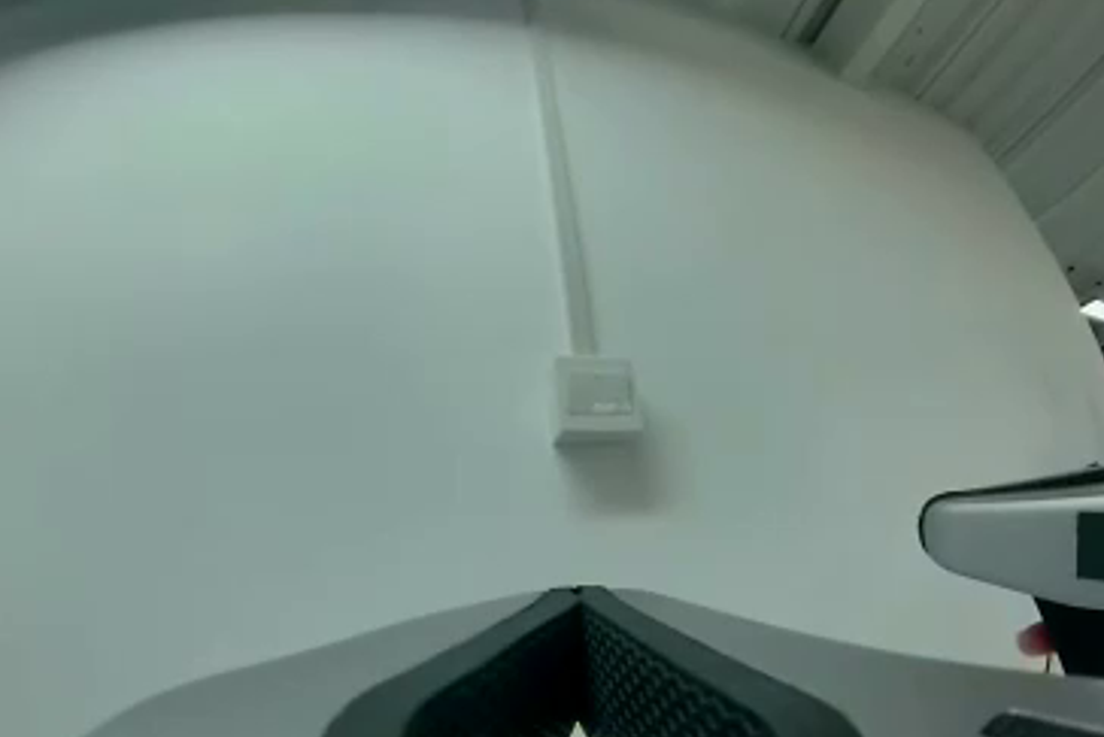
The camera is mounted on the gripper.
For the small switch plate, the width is 3 inches.
